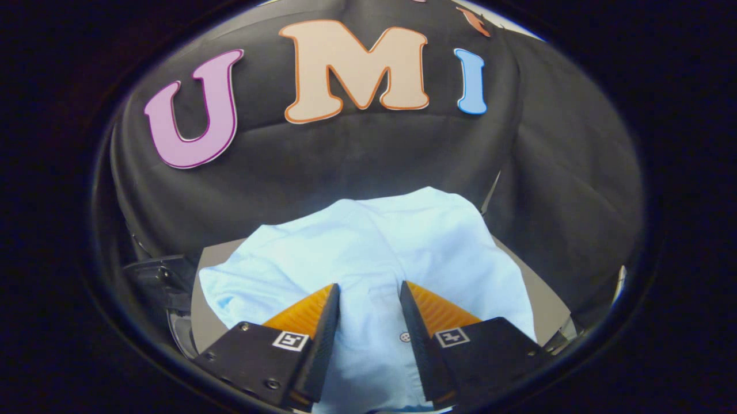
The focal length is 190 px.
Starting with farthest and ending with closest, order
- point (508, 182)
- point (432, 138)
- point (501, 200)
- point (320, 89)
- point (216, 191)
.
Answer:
point (501, 200)
point (508, 182)
point (432, 138)
point (216, 191)
point (320, 89)

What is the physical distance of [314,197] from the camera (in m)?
0.461

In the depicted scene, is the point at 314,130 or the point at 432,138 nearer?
the point at 314,130

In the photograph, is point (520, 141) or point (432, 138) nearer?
point (432, 138)

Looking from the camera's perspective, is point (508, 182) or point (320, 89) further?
point (508, 182)

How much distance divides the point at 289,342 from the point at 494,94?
2.543 feet

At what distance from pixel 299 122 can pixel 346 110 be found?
0.099m

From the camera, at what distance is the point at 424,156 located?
0.495 metres

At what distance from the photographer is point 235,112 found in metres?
0.236

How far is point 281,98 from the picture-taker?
259 millimetres

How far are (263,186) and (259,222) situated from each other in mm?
125

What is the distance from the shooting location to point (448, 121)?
0.437 m

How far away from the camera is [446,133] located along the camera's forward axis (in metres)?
0.464

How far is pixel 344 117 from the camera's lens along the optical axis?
340 millimetres

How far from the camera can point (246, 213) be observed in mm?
410

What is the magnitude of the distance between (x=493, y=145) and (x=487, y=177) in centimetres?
16.7

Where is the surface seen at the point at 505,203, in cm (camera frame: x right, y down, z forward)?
(68.9, -6.5, 80.9)

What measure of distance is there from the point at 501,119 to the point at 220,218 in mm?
969

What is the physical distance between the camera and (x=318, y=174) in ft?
1.380

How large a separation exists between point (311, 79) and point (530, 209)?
101.6 centimetres

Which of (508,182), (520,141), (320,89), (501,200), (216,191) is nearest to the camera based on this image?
(320,89)

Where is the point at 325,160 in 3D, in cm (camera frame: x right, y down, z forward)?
(-10.8, -14.2, 40.2)

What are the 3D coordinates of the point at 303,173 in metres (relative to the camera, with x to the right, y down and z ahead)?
(-0.160, -0.109, 0.404)
